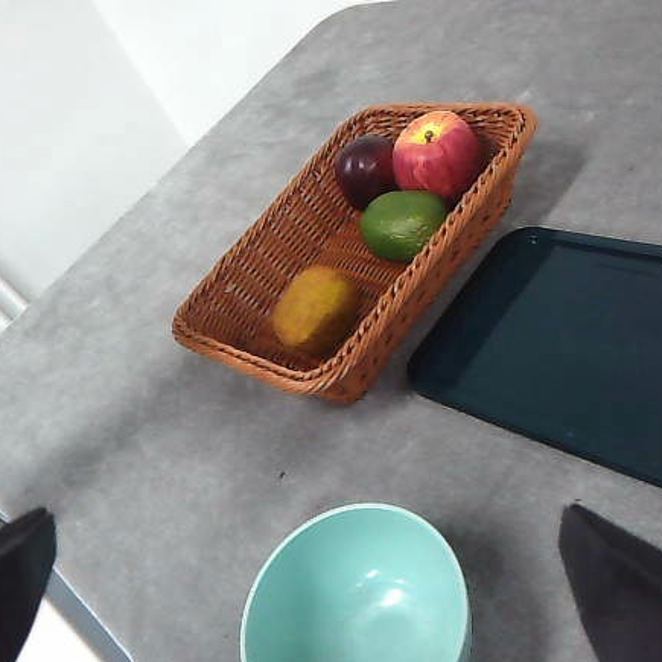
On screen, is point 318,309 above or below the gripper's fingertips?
above
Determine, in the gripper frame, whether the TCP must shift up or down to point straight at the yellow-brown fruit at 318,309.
down
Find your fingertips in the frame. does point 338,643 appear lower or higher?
lower
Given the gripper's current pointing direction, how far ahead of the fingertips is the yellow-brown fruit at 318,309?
roughly 37.1 centimeters
